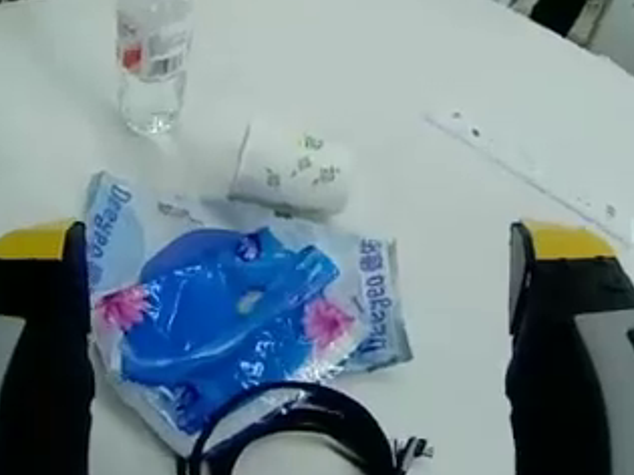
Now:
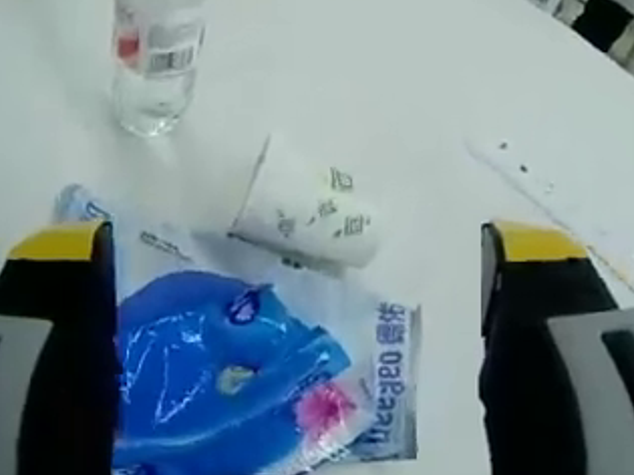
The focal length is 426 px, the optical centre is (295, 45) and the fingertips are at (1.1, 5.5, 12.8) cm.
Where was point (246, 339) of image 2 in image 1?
[255, 271]
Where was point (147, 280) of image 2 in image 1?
[167, 242]
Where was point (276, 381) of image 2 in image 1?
[282, 290]
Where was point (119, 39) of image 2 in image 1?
[123, 51]
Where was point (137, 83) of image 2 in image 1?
[140, 87]
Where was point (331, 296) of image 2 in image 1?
[318, 237]
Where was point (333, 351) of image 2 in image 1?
[323, 262]
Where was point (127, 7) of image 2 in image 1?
[129, 23]
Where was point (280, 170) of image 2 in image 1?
[263, 143]
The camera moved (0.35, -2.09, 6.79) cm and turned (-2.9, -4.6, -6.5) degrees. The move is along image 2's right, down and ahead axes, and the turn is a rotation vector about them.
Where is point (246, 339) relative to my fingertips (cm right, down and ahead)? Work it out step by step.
Match in image 1: (255, 271)
Lens distortion: too large to triangulate
Estimated depth: about 16.6 cm
Right of the camera: about -2.3 cm
Down from the camera: about 13.9 cm
From the fingertips = (right, down, depth) - fingertips = (-2.3, 13.9, 16.6) - (1.1, 5.5, 12.8) = (-3.4, 8.4, 3.8) cm
Between the fingers? no
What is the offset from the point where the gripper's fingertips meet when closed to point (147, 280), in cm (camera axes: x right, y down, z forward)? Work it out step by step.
Match in image 1: (167, 242)
Lens distortion: too large to triangulate
Estimated depth: about 19.6 cm
Right of the camera: about -8.0 cm
Down from the camera: about 12.8 cm
From the fingertips = (right, down, depth) - fingertips = (-8.0, 12.8, 19.6) - (1.1, 5.5, 12.8) = (-9.1, 7.3, 6.8) cm
Between the fingers? no
